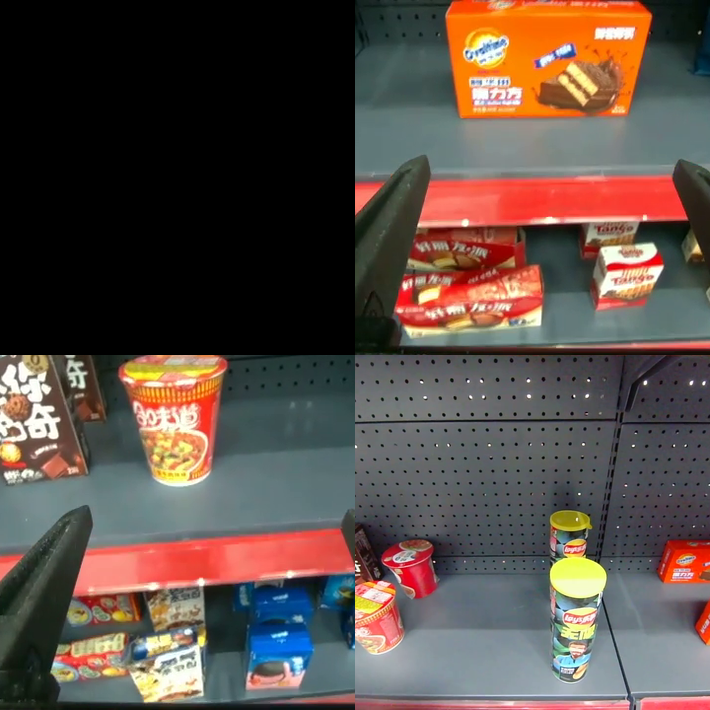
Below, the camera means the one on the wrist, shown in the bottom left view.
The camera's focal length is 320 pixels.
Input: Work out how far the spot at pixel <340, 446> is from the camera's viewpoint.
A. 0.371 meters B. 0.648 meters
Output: A
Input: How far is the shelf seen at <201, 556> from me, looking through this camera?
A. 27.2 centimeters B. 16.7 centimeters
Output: A
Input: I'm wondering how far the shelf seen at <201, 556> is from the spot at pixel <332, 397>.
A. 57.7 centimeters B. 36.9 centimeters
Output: B
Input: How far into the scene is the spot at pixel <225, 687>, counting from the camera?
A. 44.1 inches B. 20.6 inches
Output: B
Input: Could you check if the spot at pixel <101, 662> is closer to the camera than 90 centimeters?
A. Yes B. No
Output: A
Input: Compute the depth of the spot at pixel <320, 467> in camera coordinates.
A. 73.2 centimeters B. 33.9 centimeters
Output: B
